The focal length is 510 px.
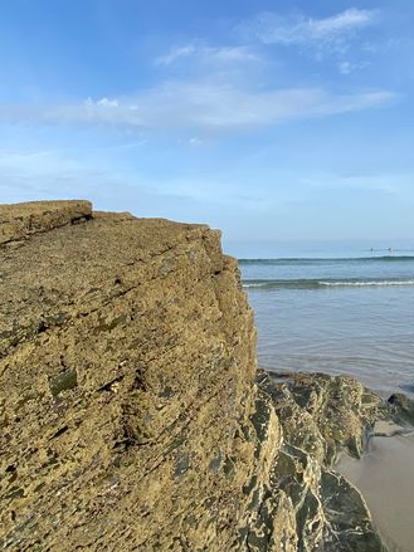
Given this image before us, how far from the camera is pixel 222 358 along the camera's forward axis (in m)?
4.94

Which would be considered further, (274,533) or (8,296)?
(274,533)

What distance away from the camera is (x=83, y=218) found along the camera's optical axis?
520 cm

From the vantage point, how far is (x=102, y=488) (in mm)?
3399

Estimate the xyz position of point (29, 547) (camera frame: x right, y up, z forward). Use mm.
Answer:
(-976, -1488, 2986)

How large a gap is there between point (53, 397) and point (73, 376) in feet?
0.59

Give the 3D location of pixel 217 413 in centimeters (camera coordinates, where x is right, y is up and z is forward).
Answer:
(10, -120, 463)

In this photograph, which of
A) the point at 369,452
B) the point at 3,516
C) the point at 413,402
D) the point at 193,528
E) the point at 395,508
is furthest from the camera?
the point at 413,402

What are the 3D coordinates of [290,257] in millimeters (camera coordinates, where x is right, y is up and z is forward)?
(10837, 2578, 65317)

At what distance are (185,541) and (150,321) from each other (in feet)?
5.21

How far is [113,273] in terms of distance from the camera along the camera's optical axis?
3.78m

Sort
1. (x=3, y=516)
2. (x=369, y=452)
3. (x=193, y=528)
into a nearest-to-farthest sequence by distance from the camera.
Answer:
(x=3, y=516) < (x=193, y=528) < (x=369, y=452)

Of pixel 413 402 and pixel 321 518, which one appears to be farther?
pixel 413 402

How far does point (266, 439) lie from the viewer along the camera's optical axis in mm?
5268

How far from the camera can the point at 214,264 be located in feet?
18.3

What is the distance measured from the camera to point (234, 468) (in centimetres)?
459

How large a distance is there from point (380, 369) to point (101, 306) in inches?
416

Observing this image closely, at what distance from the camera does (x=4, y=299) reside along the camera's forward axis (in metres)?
3.28

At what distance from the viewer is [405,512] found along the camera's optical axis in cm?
651

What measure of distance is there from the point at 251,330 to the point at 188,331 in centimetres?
228

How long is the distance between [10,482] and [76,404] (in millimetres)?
548

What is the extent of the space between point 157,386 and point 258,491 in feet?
5.38
